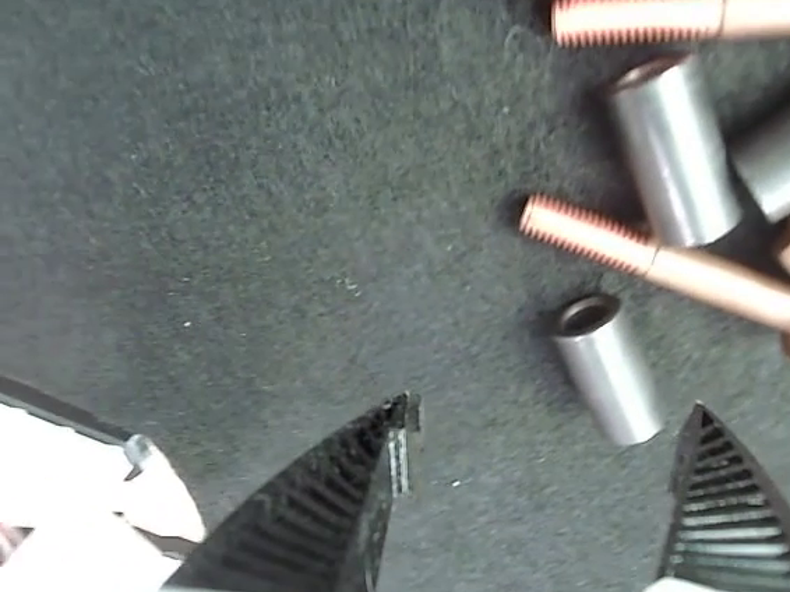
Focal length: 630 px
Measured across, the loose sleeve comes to 0.019 m.
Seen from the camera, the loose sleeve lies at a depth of 0.166 m.
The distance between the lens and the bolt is 0.150 m.
